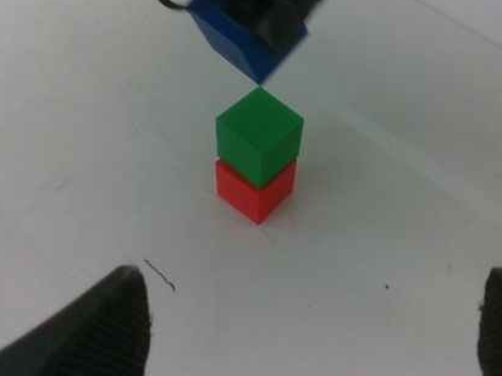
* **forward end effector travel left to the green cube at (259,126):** 31 centimetres.
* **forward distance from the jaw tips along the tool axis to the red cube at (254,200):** 32 centimetres.
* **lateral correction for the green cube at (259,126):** Left.
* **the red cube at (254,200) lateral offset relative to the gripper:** Left 4 centimetres.
